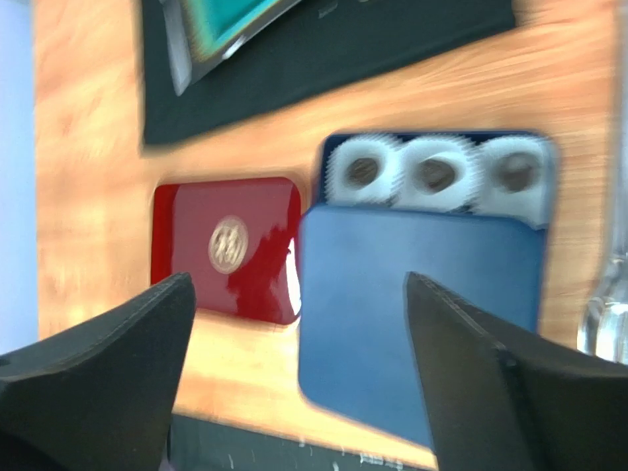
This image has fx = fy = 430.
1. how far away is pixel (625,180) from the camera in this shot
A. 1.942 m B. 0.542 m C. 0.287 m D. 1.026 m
C. 0.287 m
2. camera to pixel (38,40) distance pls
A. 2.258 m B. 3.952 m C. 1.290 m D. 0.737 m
D. 0.737 m
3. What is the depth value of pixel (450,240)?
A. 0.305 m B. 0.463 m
A. 0.305 m
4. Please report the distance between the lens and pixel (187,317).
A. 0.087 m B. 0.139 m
B. 0.139 m
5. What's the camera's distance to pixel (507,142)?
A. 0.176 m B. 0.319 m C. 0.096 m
B. 0.319 m
